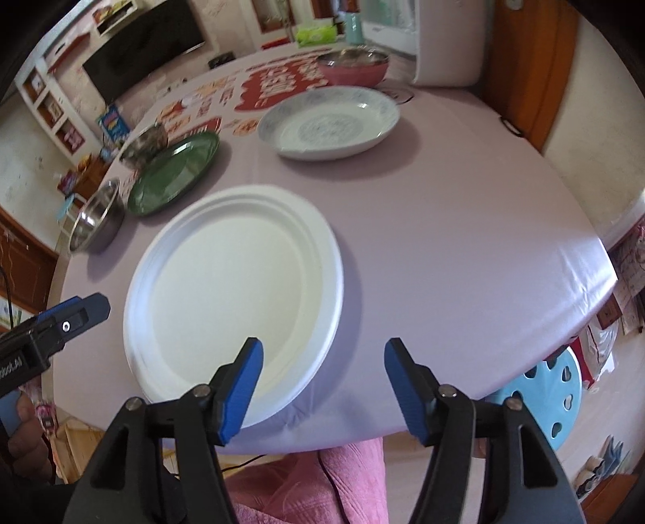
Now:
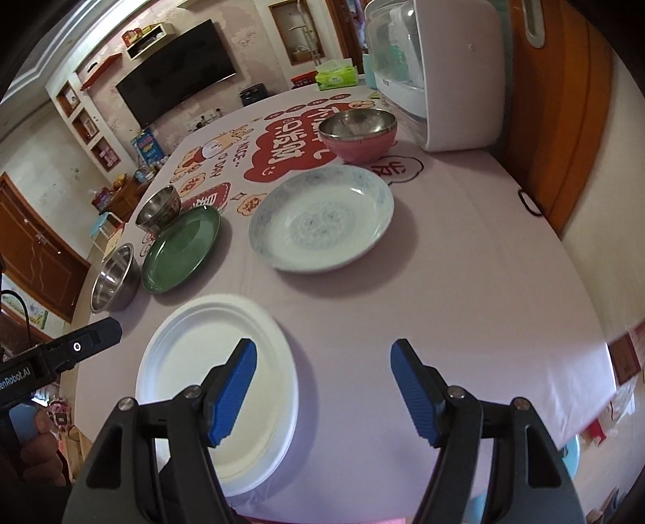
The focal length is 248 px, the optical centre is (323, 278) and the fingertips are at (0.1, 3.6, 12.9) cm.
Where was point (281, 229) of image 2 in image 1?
[288, 134]
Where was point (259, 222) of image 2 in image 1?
[265, 130]
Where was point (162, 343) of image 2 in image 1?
[159, 254]
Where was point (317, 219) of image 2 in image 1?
[324, 126]
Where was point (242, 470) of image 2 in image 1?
[276, 376]
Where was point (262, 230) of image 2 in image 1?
[269, 136]
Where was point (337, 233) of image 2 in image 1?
[345, 134]
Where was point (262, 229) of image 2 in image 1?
[268, 135]
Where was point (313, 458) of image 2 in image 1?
[360, 353]
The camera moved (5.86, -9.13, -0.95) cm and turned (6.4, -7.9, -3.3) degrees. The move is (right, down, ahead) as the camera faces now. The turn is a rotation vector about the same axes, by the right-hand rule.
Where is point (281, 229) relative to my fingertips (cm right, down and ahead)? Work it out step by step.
Match in image 1: (288, 134)
Lens distortion: too large to triangulate
Depth ~ 31.5 cm
Right of the camera ~ -5.5 cm
Down from the camera ~ -6.4 cm
From the fingertips = (right, down, depth) - fingertips = (-5.5, -6.4, 31.5) - (0.1, 3.6, 12.9) = (-5.6, -10.0, 18.6) cm
Between the fingers? no
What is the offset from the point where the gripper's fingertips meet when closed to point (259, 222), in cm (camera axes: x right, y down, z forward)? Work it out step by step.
Match in image 1: (265, 130)
Lens distortion: too large to triangulate
Depth ~ 31.1 cm
Right of the camera ~ -8.4 cm
Down from the camera ~ -7.3 cm
From the fingertips = (right, down, depth) - fingertips = (-8.4, -7.3, 31.1) - (0.1, 3.6, 12.9) = (-8.5, -10.9, 18.2) cm
Between the fingers? no
